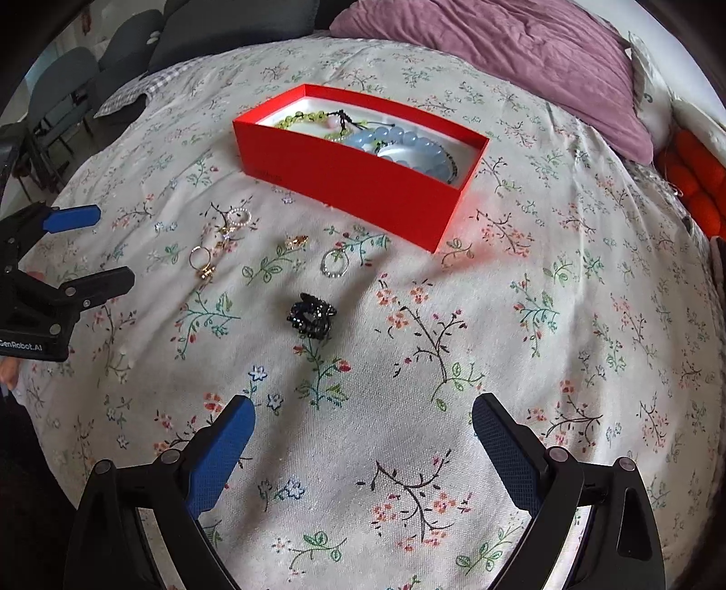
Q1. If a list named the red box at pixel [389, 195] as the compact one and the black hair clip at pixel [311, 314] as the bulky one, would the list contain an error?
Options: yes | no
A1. yes

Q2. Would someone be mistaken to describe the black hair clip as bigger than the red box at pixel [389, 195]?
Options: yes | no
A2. yes

